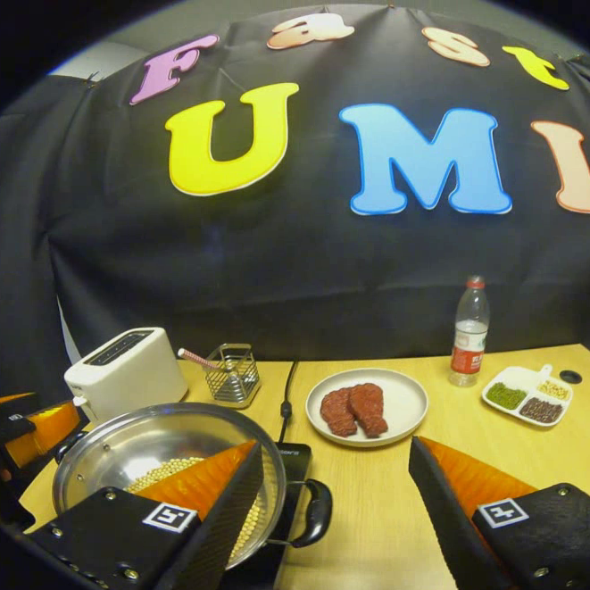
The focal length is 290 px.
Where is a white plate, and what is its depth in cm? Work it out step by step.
Location: (406, 398)
Edge pixels: (306, 407), (427, 407)
Size in pixels = 427 - 306 = 121 px
Real size ~ 20.1 cm
Distance from the camera = focal length * real size / size in pixels = 290 * 20.1 / 121 = 48.2 cm
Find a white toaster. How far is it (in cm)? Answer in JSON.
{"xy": [125, 378], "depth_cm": 33.7}
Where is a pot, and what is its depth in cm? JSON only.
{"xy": [109, 456], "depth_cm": 23.1}
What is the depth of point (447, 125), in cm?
42.4
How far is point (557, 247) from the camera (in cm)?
48.4
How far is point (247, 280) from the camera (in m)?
0.590
